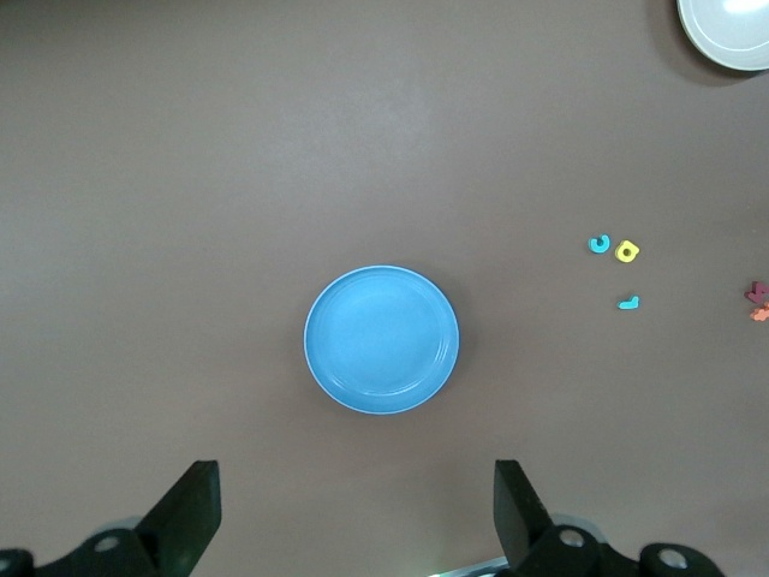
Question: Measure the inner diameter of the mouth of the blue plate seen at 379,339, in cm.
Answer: 18.6

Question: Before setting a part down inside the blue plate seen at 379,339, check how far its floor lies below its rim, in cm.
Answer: 1.9

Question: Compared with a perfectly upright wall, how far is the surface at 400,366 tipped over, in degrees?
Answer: 87

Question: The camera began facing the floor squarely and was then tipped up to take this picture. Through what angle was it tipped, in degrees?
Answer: 10

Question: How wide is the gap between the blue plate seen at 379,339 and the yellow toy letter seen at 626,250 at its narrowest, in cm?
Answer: 22.5

